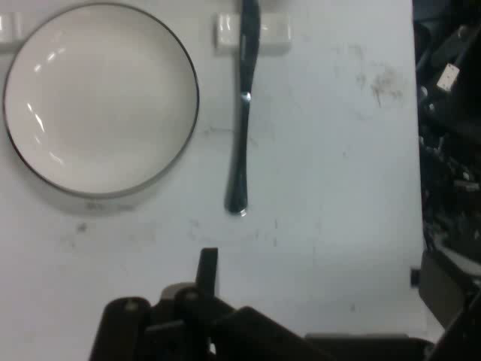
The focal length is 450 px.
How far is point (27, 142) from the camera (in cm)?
43.0
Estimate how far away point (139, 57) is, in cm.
44.9
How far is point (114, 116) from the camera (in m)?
0.44
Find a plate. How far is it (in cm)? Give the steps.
Pixel: (101, 98)
Edge pixels: (20, 157), (180, 43)
Size in the image = sqrt((180 - 20)^2 + (157 - 43)^2) = 196 px
True size: about 18.3 cm
Distance = focal length * true size / size in the image = 450 * 18.3 / 196 = 42.0 cm
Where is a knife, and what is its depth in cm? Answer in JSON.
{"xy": [243, 104], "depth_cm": 44.7}
